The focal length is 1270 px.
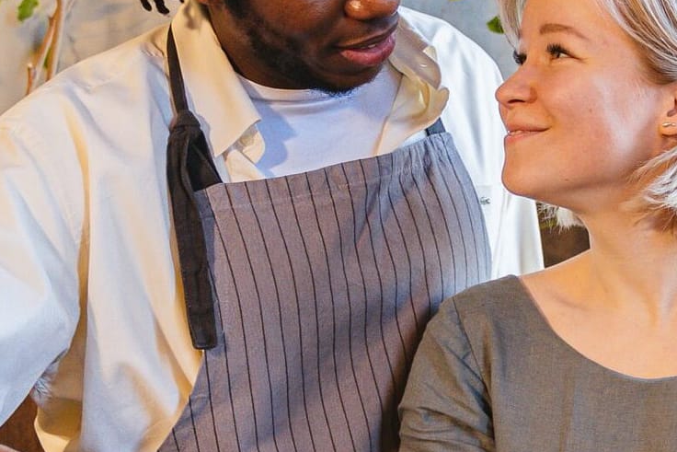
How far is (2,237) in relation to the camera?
1.26 meters

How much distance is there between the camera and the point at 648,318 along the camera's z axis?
1.27m

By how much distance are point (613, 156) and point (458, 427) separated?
1.03ft

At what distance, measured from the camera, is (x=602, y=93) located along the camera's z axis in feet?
4.06

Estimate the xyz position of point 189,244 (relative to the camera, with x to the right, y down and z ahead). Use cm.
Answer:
(-15, 2, 132)

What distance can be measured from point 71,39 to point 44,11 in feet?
0.19

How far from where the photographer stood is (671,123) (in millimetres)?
1252

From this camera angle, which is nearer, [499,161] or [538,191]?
[538,191]

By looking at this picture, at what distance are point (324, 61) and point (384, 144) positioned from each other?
5.4 inches

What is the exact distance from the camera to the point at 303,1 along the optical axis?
4.32 ft

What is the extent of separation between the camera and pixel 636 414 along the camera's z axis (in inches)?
47.8

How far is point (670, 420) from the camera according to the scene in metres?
1.19

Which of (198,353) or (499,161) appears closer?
(198,353)

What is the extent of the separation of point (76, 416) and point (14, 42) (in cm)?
77

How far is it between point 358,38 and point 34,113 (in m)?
0.34

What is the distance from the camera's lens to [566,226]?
1.48m

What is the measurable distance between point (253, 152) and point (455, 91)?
0.29m

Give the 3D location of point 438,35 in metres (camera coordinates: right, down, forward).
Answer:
(0.12, -0.24, 1.57)

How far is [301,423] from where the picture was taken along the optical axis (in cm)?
134

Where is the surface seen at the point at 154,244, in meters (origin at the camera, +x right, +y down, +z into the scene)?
(-0.19, 0.02, 1.34)
